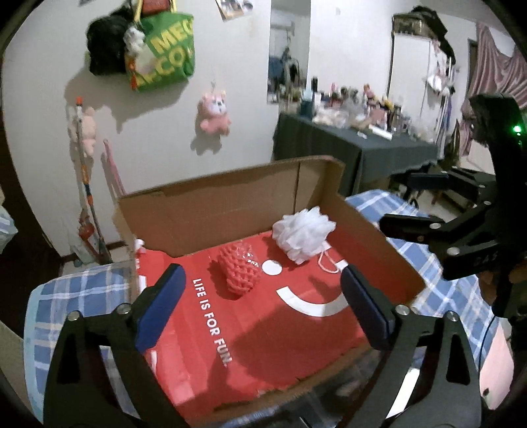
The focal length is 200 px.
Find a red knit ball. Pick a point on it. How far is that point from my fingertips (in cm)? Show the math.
Where the fingertips would meet: at (261, 263), depth ~ 13.1 cm
Red knit ball: at (240, 266), depth ~ 25.9 cm
Ahead = object depth - fingertip depth = 25.9 - 13.1 = 12.8 cm
Right of the fingertips ~ -2.7 cm
Down from the fingertips ~ 3.9 cm
Total distance = sqrt(ahead**2 + right**2 + down**2) = sqrt(12.8**2 + (-2.7)**2 + 3.9**2) = 13.7 cm
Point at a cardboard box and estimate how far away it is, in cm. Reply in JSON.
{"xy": [185, 217], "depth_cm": 28.7}
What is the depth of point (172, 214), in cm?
27.3
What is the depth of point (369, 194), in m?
0.499
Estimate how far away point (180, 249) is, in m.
0.315
